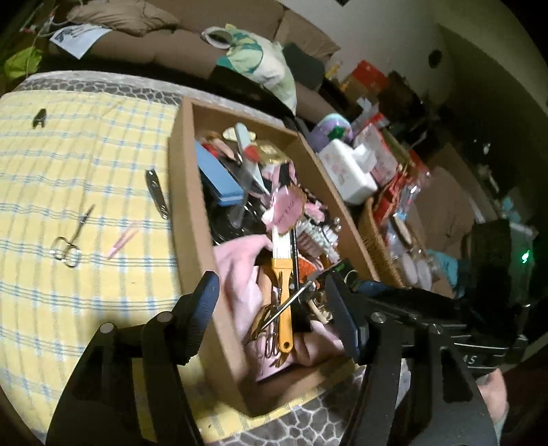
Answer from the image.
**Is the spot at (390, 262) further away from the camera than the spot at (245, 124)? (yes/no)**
yes

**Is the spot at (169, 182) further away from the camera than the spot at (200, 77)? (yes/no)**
no

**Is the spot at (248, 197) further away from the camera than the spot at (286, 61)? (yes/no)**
no

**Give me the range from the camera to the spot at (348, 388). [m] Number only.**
0.240

